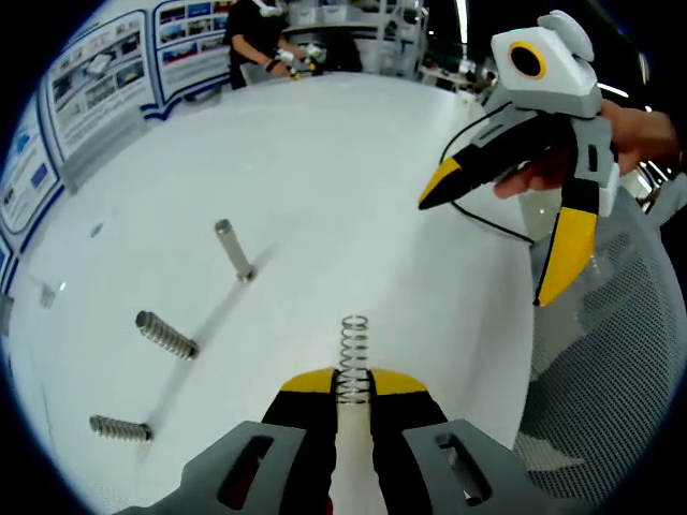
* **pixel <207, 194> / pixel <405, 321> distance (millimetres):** 266
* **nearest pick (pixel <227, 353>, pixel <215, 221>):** pixel <227, 353>
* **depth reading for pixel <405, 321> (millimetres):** 157
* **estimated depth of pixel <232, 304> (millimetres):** 158
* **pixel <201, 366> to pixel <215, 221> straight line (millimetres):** 149
